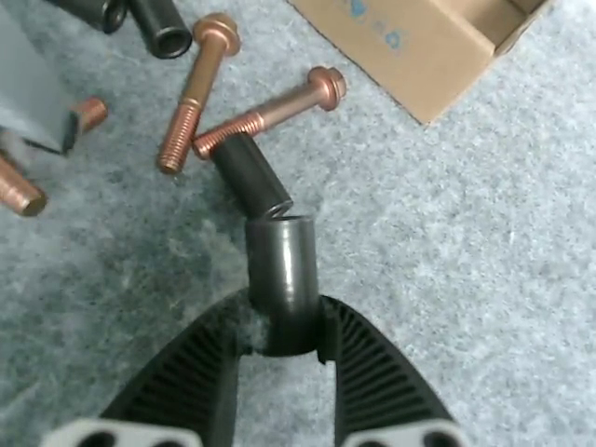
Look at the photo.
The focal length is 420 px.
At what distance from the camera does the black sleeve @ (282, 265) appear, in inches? The depth is 4.6 in.
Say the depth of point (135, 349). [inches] The depth is 5.3 in.
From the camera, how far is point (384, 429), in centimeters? 7.5 cm or so.
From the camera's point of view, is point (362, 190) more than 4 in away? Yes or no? Yes.
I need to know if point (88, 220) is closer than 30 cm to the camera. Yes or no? Yes.
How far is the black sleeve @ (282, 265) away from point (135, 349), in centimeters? approx 5.9 cm
